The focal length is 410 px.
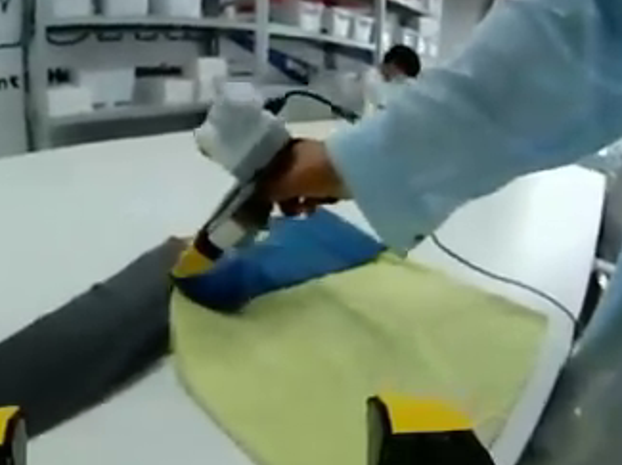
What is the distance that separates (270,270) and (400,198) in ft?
0.634

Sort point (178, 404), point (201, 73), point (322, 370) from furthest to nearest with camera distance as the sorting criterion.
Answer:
point (201, 73) → point (322, 370) → point (178, 404)

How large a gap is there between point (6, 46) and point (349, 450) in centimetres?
279.0

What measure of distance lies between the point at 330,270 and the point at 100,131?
252.3 centimetres

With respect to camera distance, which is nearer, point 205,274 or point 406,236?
point 406,236

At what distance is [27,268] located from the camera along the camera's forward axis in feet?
1.288

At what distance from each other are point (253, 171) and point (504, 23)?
25.4cm

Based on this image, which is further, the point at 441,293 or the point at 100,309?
the point at 441,293

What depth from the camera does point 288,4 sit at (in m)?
2.861

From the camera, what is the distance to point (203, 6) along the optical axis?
9.133ft

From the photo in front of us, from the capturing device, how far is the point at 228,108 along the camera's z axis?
1.057ft

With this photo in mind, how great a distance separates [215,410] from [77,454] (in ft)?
0.341

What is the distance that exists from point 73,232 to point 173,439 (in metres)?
0.378

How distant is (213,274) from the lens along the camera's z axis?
17.24 inches

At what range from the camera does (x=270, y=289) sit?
16.96 inches

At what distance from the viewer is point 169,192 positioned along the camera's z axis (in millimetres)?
692

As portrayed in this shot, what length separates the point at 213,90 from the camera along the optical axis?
8.161 feet

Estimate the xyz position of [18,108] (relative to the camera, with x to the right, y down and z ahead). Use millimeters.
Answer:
(-1841, -821, 2025)

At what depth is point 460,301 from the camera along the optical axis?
460 millimetres

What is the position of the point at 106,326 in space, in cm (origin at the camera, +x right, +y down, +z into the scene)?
(-18.3, 8.9, 33.1)

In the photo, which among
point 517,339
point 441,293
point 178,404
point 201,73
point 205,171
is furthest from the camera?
point 201,73

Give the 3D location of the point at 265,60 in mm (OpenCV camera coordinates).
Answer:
(-268, -1168, 2584)
